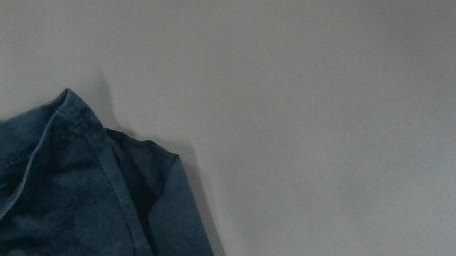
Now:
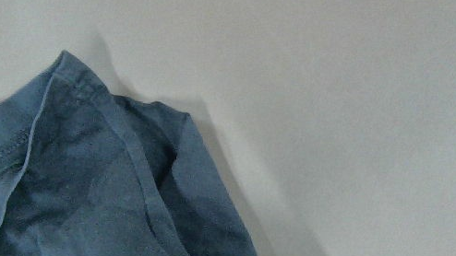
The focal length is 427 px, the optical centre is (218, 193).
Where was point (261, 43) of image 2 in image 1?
[251, 99]
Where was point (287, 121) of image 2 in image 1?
[267, 171]
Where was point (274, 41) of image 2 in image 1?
[262, 99]
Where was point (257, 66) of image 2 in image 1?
[244, 119]
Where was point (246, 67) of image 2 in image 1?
[235, 119]
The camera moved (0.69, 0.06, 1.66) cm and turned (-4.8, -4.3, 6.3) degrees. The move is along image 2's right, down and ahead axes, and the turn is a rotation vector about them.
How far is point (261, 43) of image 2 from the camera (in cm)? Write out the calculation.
In image 1: (251, 99)
Lens distortion: small
Corrected for the turn = (251, 99) rotated by (4.8, 4.3, -6.3) degrees = (272, 55)
Parallax in y = 55 - 43 = 12 px
Pixels from centre = 55 - 193 = -138 px
Depth = (focal length * move down - pixels from centre * move ahead) / parallax = (427 * 0.06 - (-138) * 1.66) / 12 = (25.62 - (-229.08)) / 12 = 254.7 / 12 = 21.2 cm
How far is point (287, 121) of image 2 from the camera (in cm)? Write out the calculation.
In image 1: (267, 171)
Lens distortion: small
Corrected for the turn = (267, 171) rotated by (4.8, 4.3, -6.3) degrees = (296, 127)
Parallax in x = 296 - 287 = 9 px, too small to triangulate
Depth: about 20.9 cm
